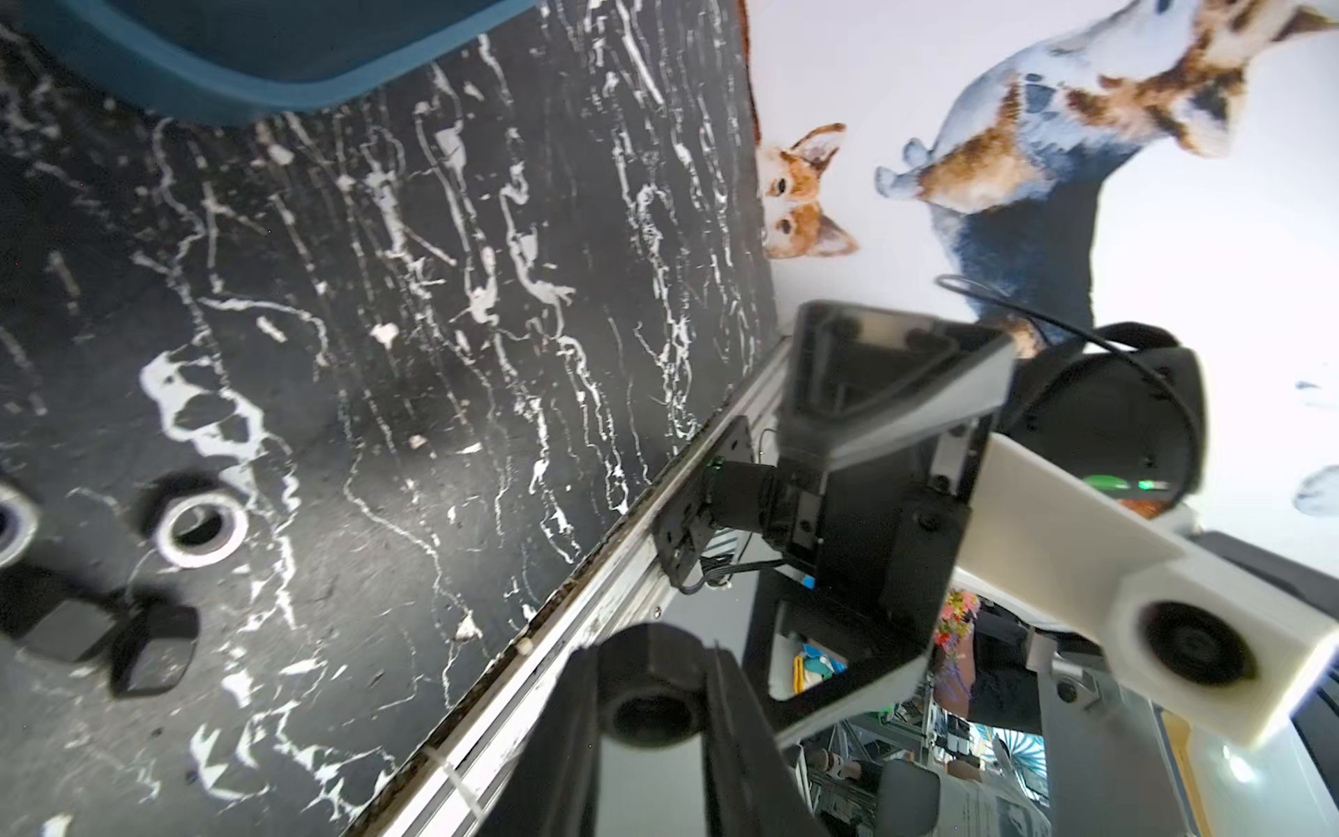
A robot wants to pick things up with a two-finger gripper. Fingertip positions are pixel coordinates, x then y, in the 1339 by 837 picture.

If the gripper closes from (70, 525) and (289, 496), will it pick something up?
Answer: Yes

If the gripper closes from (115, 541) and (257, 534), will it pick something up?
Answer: Yes

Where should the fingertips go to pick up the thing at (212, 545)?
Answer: [[97, 543], [271, 494]]

